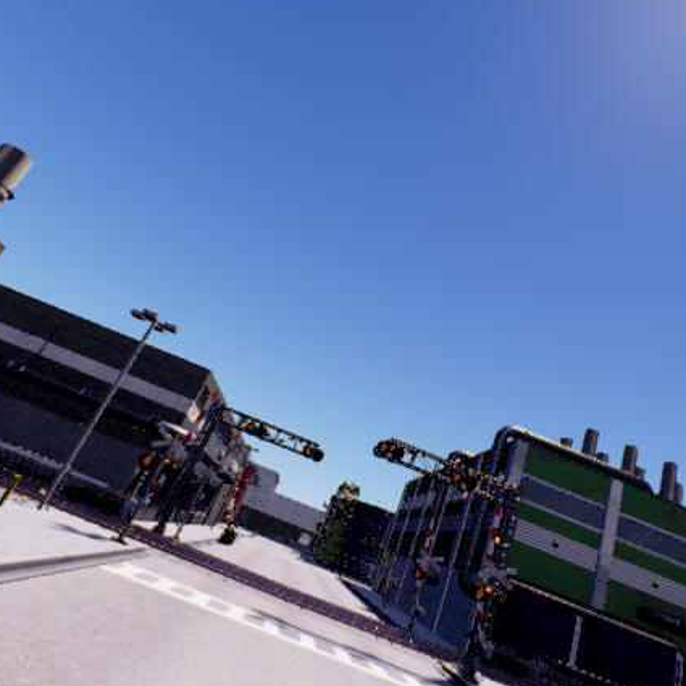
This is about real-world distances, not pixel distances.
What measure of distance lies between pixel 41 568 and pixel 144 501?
31.1ft

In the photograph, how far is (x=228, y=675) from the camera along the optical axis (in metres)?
12.1

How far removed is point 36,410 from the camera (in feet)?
107

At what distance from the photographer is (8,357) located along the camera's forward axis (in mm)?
38078

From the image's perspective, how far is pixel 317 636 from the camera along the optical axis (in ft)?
70.1

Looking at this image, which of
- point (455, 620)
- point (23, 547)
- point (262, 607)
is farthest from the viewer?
point (455, 620)

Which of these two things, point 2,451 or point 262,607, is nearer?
point 262,607

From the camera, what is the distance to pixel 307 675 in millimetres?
14755

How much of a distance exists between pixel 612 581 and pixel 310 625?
25.0m

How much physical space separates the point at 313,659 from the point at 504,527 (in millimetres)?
13528

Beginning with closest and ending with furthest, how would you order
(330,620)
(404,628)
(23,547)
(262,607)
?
(23,547) < (262,607) < (330,620) < (404,628)

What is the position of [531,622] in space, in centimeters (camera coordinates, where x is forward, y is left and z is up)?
(3041, -1135, -1650)

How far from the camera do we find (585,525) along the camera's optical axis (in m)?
37.5

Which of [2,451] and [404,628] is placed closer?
[2,451]

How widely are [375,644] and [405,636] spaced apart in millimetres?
5899

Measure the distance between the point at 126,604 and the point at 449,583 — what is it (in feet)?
110

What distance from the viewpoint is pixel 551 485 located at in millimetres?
38316

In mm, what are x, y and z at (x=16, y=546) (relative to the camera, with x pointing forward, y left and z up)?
(15574, 8915, -5608)

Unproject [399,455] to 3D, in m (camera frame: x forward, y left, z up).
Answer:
(26.92, -3.09, -5.83)

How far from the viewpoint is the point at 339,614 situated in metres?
28.4

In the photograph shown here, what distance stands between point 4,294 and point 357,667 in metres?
35.4

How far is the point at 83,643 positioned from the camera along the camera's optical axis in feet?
35.3

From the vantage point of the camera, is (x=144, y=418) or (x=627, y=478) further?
(x=627, y=478)
